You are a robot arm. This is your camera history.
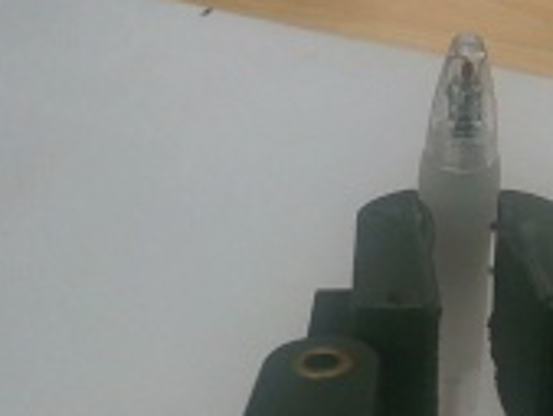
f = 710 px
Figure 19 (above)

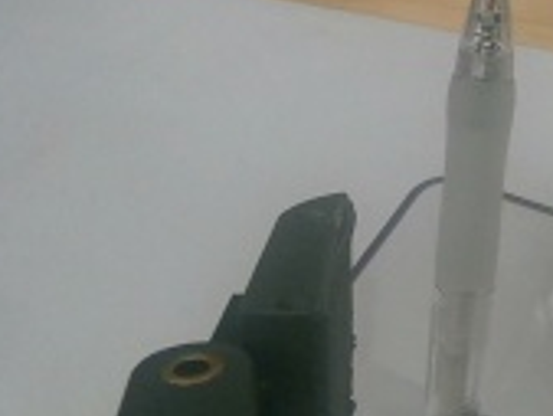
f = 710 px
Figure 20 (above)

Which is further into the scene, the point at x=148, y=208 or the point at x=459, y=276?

the point at x=148, y=208

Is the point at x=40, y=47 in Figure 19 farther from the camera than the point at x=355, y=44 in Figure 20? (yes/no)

yes

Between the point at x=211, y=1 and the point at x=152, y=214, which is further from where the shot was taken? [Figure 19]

the point at x=211, y=1

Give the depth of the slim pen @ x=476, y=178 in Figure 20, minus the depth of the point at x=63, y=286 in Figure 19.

-0.174 m

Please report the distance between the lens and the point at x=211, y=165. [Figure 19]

roughly 0.318 m

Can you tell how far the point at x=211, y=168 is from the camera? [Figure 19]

roughly 0.316 m

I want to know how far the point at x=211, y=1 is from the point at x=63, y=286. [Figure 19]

roughly 0.223 m

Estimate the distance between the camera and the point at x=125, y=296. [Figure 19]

roughly 0.280 m

